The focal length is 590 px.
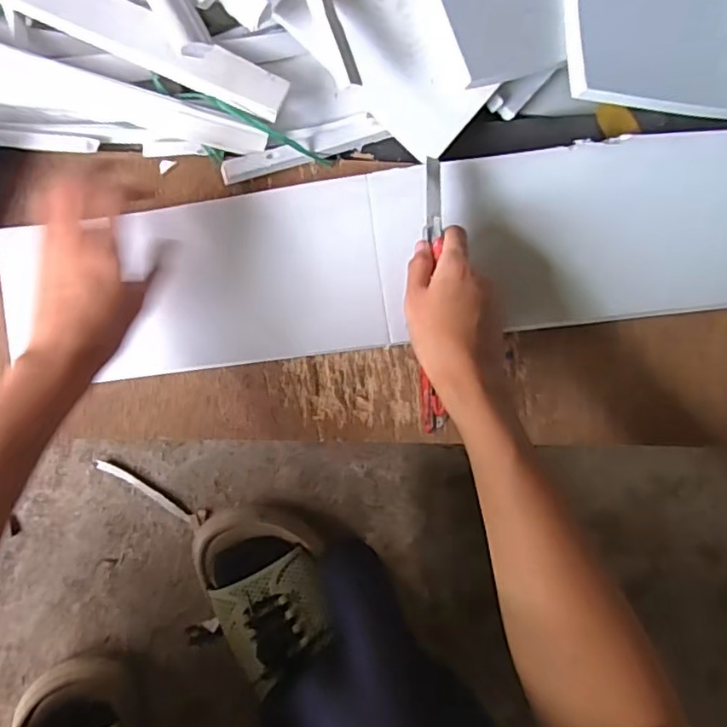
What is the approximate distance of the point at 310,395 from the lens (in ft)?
1.553

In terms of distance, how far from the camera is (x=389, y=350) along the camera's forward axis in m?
0.479

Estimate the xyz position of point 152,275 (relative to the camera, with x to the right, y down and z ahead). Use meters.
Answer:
(-0.146, -0.061, 0.396)

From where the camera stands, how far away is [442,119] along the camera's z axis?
1.532 ft

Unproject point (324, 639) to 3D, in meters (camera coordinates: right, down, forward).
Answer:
(-0.032, 0.217, 0.477)

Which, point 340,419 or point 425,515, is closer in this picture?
point 340,419

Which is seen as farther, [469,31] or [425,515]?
[425,515]

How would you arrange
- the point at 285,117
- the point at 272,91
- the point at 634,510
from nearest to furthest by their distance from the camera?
the point at 272,91
the point at 285,117
the point at 634,510

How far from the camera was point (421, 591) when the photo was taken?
567 millimetres

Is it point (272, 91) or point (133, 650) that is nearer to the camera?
point (272, 91)

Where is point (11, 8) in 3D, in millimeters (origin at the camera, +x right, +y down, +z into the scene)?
(-252, -255, 393)

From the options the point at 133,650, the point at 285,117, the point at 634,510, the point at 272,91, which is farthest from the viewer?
the point at 634,510

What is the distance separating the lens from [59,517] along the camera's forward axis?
507 millimetres

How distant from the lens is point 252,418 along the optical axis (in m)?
0.465

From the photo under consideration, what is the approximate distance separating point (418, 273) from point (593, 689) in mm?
254

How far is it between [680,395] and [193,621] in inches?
18.15

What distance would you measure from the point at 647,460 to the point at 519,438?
0.282 metres

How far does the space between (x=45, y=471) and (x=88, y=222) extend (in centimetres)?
26.1

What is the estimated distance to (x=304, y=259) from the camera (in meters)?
0.463

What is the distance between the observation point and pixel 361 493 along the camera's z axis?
0.556 meters

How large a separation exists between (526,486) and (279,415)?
0.202 meters

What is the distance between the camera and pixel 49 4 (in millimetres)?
392

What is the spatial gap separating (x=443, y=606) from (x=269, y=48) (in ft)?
1.684
